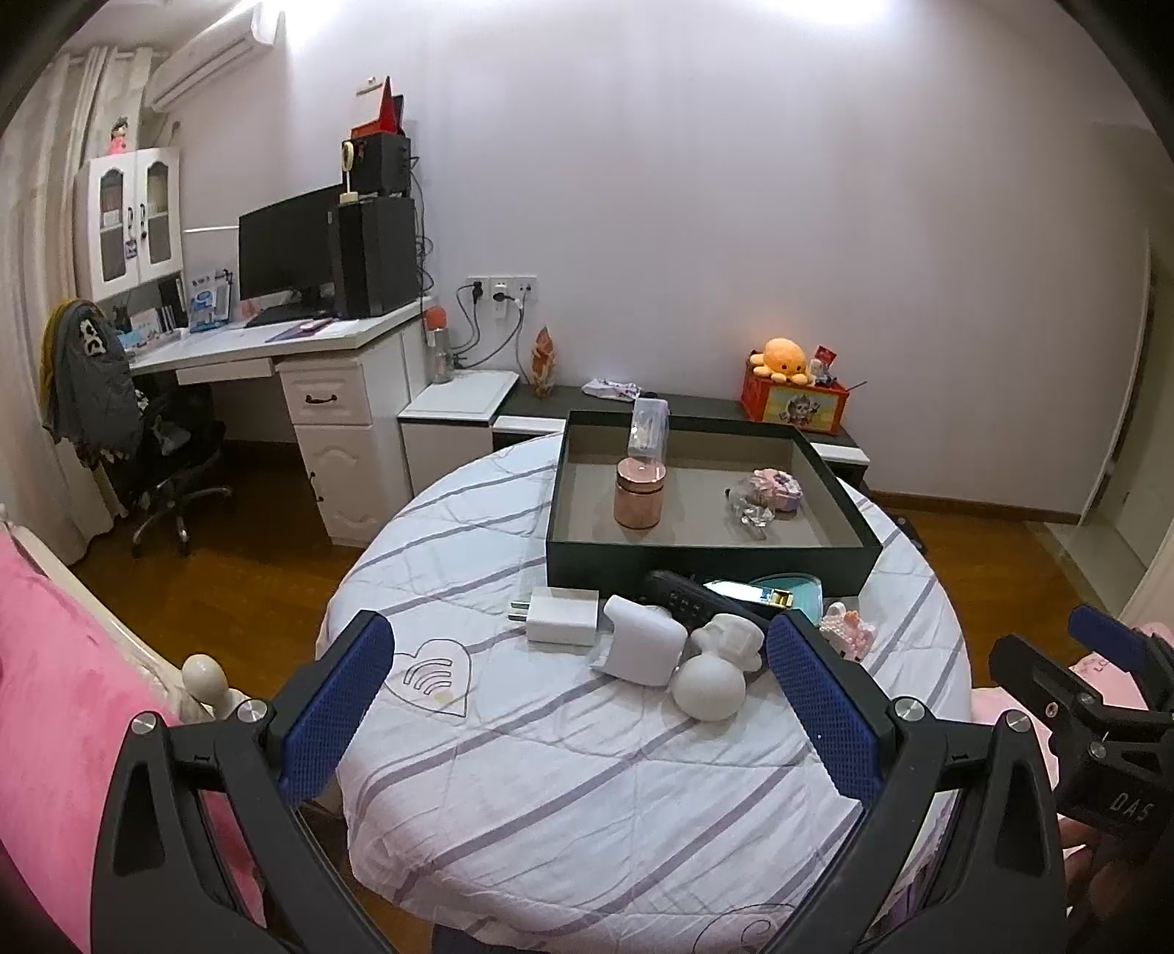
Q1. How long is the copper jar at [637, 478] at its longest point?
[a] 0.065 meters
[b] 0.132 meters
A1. [a] 0.065 meters

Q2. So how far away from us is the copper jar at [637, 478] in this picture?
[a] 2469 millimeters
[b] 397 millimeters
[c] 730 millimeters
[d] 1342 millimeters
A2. [b] 397 millimeters

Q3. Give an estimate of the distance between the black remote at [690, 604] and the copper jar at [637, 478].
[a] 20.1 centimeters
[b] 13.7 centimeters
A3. [b] 13.7 centimeters

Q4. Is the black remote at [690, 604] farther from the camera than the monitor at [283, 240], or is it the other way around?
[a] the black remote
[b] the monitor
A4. [b] the monitor

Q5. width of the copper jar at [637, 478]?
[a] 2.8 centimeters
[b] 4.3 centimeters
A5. [b] 4.3 centimeters

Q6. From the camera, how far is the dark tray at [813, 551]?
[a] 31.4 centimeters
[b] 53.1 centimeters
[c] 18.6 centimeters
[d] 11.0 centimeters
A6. [a] 31.4 centimeters

